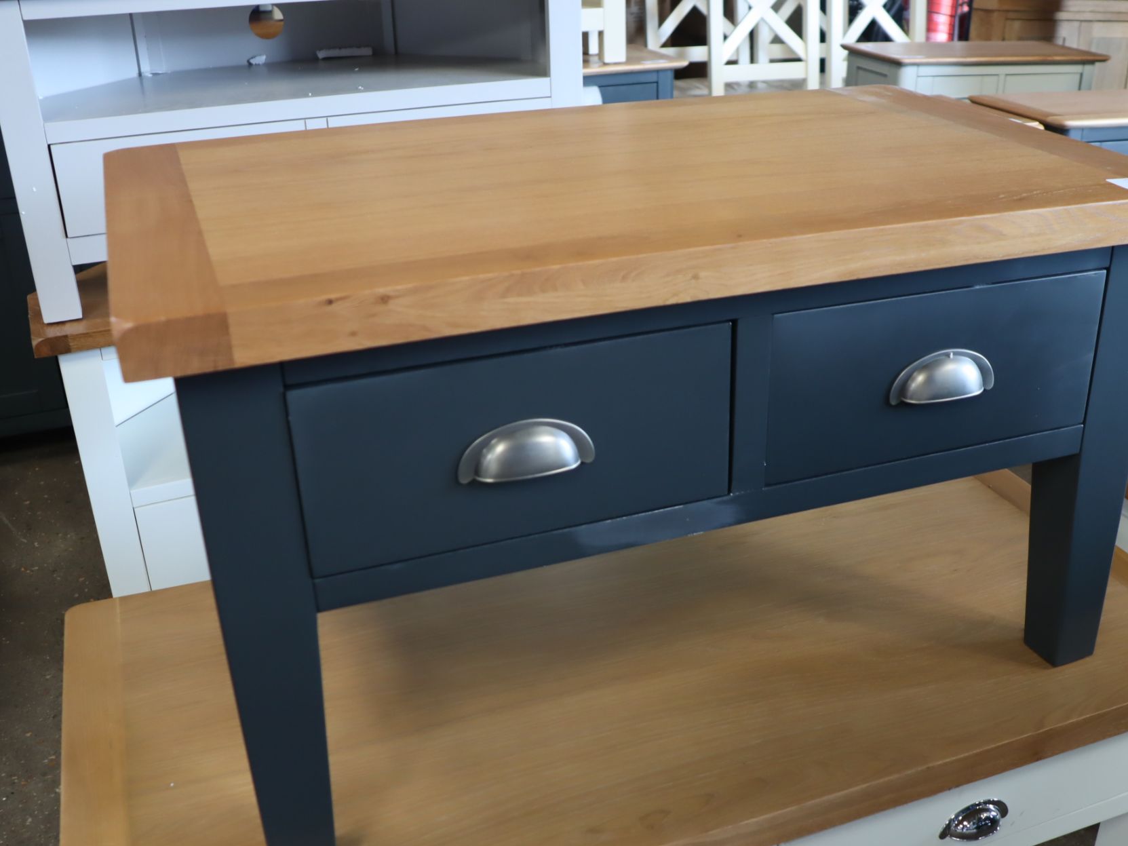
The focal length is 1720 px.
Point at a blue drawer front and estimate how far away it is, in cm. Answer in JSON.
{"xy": [456, 403], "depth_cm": 123.5}
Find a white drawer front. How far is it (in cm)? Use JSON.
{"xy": [931, 814], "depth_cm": 152.2}
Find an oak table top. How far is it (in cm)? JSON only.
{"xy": [581, 226], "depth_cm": 128.5}
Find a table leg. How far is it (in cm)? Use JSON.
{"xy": [263, 604], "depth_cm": 123.3}
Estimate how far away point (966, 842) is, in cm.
156.6
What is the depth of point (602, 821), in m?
1.397
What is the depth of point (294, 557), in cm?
122.8
